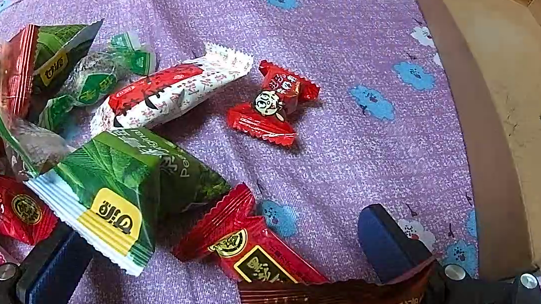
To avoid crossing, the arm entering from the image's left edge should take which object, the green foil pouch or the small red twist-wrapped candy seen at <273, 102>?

The green foil pouch.

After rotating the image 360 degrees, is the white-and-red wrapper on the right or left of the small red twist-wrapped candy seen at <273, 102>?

Left.

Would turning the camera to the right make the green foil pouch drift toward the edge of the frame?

Yes.

